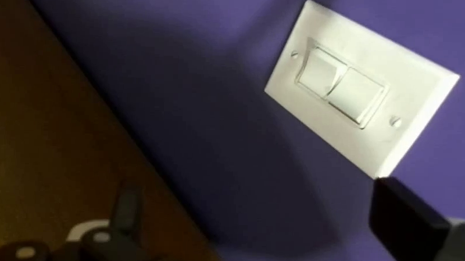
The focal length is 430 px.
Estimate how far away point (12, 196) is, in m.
0.374
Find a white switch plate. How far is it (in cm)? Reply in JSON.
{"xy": [419, 82], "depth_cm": 25.5}
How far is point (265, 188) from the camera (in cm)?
37.3
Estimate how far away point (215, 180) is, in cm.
42.6
